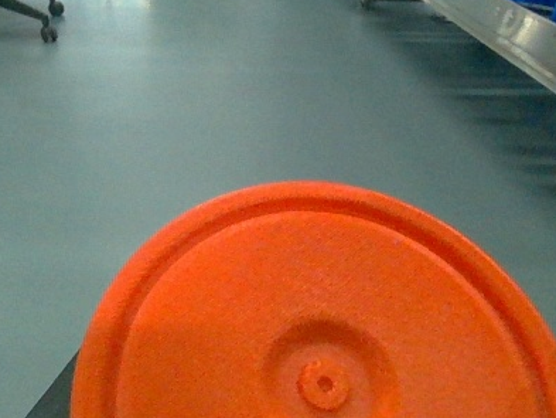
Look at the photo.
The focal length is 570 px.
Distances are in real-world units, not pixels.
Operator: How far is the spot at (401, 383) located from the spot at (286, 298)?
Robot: 0.016 metres
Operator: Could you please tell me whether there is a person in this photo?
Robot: No, there isn't.
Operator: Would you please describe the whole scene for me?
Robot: A round orange object with a small raised ring near its middle fills the lower part of the view. Behind it is a smooth grey-green floor. Parts of a wheeled base show at the top left, and a pale metallic edge runs across the top right corner.
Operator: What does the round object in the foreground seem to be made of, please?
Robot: It seems to be plastic.
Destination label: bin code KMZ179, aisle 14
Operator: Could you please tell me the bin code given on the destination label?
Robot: KMZ179
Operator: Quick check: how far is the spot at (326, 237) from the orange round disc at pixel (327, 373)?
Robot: 0.016 metres
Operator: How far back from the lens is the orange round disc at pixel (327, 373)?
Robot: 0.067 metres
